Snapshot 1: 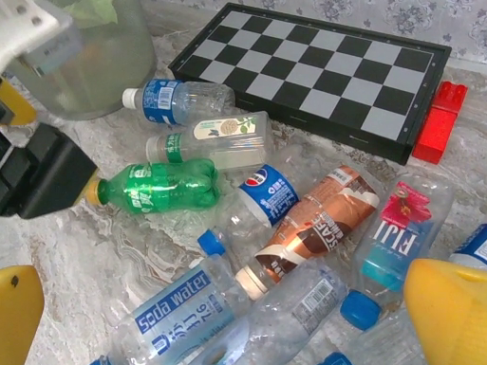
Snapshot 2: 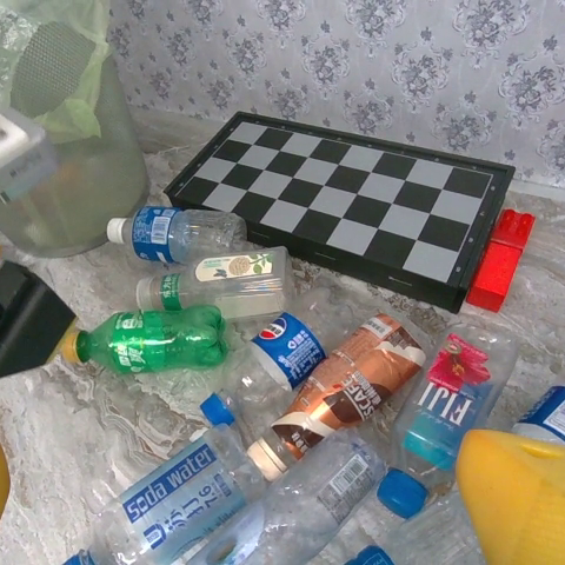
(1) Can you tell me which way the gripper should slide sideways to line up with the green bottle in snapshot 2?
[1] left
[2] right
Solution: [1] left
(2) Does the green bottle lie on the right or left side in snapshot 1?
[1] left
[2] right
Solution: [1] left
